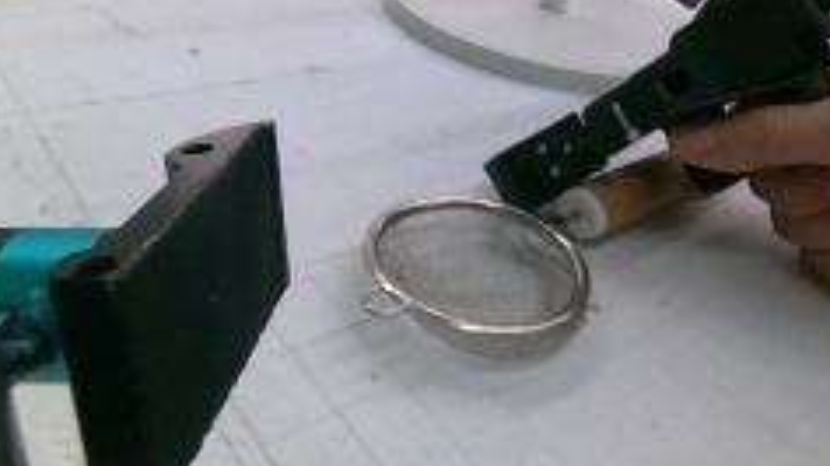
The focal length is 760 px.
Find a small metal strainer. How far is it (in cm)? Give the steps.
Location: (478, 268)
Endpoints: (365, 237), (581, 309)
Size in the image = √((581 - 365)² + (309 - 237)²) = 228 px
True size ≈ 7.2 cm
Depth = focal length · true size / size in the image = 760 · 7.2 / 228 = 24.0 cm
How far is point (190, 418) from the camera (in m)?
0.08
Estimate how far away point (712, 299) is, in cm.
26.4
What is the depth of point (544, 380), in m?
0.21
